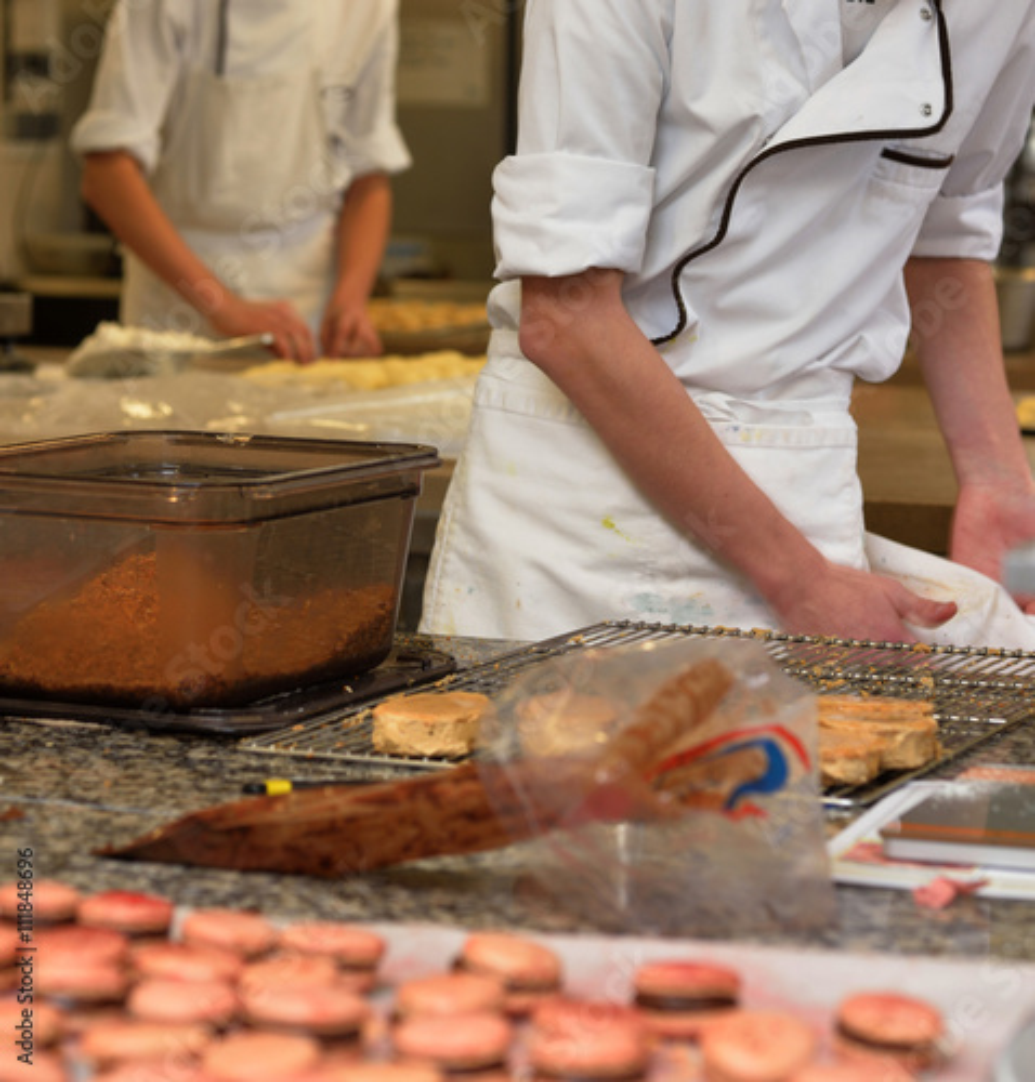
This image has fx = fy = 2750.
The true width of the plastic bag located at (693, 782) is 22 centimeters.
